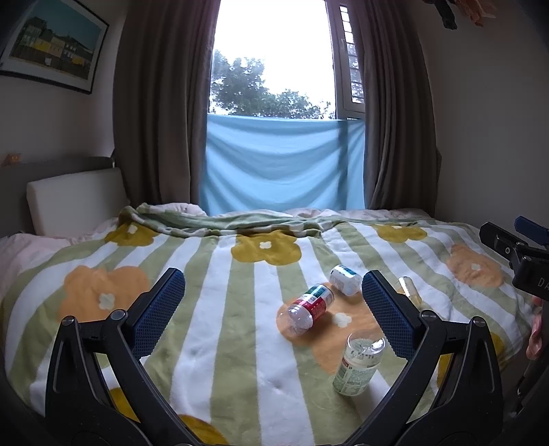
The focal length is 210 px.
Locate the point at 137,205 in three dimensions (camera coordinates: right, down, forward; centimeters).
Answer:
(-79.0, -3.4, 104.0)

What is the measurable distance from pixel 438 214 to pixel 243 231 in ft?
4.269

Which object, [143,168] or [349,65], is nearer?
[143,168]

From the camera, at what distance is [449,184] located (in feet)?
3.383

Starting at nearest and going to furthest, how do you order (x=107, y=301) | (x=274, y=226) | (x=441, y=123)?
(x=107, y=301) → (x=274, y=226) → (x=441, y=123)

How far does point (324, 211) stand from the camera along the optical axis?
3.451ft

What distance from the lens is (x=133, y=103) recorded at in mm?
897

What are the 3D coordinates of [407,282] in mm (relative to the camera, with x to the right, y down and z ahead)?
(330, 176, 429)

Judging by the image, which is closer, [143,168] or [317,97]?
[143,168]

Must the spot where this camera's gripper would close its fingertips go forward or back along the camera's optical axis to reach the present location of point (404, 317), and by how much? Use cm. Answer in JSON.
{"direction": "back", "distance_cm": 6.4}

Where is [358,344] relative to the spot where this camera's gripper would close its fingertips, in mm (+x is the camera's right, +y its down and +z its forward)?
(114, 147, 99)

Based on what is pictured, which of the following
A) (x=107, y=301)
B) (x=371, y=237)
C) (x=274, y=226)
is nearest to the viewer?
(x=107, y=301)

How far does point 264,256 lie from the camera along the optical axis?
685 millimetres

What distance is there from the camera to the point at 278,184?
4.299 feet

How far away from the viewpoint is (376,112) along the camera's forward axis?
3.618ft

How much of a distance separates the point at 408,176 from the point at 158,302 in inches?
59.26

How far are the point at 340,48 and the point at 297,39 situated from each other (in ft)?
1.054

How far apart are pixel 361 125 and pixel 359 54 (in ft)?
1.699

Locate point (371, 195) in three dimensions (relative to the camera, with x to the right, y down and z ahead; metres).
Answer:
(0.615, -0.105, 1.243)

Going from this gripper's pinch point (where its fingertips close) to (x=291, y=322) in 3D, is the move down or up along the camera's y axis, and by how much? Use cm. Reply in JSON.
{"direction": "down", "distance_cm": 18.0}

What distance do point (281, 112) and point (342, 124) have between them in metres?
0.413

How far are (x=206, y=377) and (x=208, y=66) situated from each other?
52.18 inches

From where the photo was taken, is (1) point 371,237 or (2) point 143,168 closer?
(1) point 371,237

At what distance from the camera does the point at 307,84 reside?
1.227 m

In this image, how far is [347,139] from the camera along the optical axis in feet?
4.271

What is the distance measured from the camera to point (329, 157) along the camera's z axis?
1.318 m

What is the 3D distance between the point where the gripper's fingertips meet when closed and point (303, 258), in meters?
0.564
